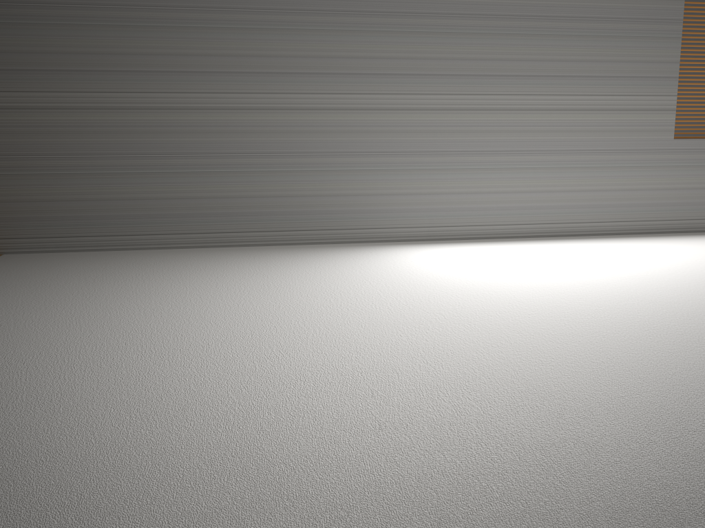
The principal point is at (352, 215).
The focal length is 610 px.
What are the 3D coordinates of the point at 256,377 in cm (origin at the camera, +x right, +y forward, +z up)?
(-30, 190, -51)

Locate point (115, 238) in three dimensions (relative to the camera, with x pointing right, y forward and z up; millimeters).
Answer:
(-1461, 3750, -145)

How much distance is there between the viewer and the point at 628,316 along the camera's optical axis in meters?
2.49

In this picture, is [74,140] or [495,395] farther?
[74,140]

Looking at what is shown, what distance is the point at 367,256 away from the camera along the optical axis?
3610mm

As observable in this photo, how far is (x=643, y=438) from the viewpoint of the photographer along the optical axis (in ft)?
5.03

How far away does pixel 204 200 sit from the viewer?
3799 millimetres

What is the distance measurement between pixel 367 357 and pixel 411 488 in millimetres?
744

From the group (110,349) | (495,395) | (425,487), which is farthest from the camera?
(110,349)

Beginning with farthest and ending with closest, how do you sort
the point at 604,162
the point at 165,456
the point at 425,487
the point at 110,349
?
1. the point at 604,162
2. the point at 110,349
3. the point at 165,456
4. the point at 425,487

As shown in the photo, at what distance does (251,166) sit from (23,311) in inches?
63.7

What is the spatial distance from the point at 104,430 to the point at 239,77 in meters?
2.56

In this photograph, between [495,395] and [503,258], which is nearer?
[495,395]

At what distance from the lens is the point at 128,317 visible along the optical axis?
2.49 meters

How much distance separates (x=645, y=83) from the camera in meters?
4.12

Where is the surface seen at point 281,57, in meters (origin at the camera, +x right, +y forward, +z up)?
(-0.43, 3.74, 0.97)

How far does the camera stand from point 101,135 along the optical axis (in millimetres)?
3648

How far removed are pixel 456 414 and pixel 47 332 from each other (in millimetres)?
1585

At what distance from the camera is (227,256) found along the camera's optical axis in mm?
3597

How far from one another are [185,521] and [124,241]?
280 cm

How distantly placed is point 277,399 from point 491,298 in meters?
1.31

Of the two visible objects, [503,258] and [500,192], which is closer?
[503,258]

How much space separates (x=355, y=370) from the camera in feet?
6.39
